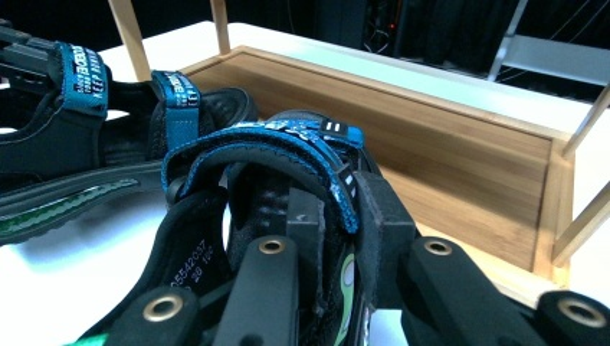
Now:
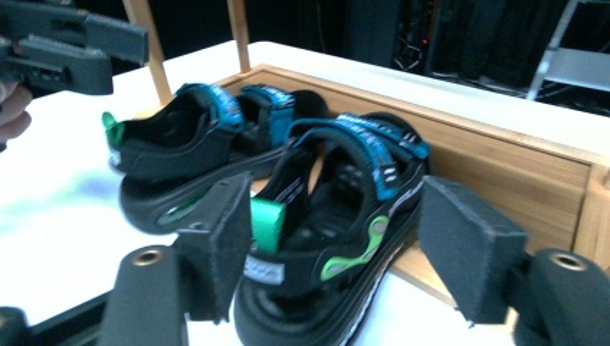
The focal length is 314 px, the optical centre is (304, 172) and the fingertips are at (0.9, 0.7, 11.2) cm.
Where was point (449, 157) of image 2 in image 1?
[432, 136]
